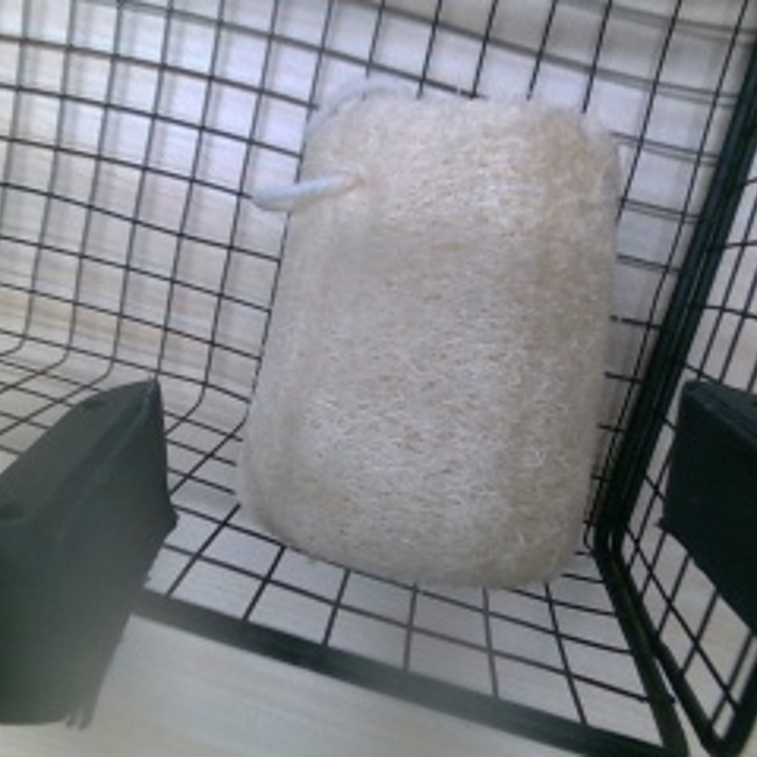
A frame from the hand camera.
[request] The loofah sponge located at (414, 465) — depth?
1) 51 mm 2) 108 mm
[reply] 2)
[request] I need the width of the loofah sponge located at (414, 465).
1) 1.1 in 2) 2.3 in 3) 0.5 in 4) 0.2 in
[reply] 2)
